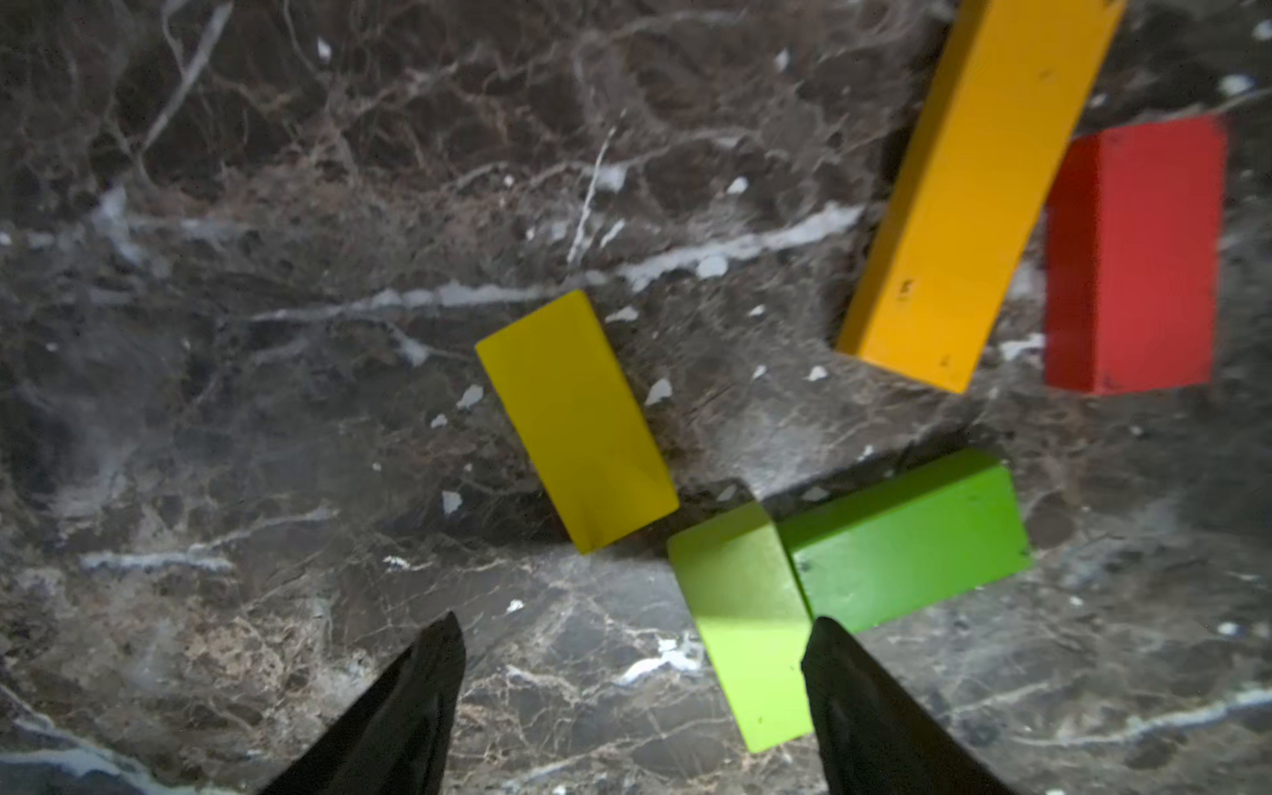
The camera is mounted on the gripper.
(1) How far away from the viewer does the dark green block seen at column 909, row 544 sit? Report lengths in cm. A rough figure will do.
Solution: 12
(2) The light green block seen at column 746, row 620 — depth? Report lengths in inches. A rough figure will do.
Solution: 5
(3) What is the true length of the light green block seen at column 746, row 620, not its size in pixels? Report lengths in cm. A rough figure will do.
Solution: 6
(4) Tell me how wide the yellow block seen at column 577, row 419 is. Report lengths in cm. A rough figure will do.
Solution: 3
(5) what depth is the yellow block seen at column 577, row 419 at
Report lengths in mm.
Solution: 115
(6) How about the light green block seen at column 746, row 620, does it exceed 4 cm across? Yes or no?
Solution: No.
